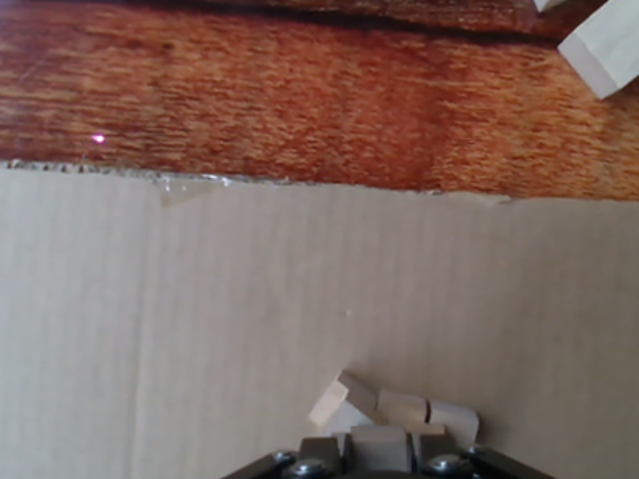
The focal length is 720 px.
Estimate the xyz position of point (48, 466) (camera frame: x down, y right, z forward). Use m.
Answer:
(0.099, -0.117, 0.328)

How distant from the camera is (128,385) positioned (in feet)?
1.063

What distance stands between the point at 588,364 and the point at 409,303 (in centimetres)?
8.2

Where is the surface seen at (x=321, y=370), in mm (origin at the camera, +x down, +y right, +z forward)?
(57, 1, 315)

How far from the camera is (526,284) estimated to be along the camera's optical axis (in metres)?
0.307

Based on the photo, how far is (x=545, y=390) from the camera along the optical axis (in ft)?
1.002

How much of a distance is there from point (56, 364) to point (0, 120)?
0.110 metres

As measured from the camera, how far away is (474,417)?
303 millimetres

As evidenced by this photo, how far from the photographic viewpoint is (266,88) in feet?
1.061

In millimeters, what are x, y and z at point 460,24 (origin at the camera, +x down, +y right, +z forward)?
(-94, 62, 313)

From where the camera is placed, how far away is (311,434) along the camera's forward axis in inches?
12.36

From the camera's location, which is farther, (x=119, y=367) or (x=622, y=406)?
(x=119, y=367)

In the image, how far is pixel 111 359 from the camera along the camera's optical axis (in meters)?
0.325

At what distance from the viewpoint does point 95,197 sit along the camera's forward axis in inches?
12.85

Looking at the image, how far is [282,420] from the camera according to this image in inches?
12.46

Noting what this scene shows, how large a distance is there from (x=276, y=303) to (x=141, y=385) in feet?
0.224

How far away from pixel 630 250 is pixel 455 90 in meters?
0.103

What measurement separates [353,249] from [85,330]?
121 mm

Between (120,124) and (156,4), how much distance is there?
0.180 ft
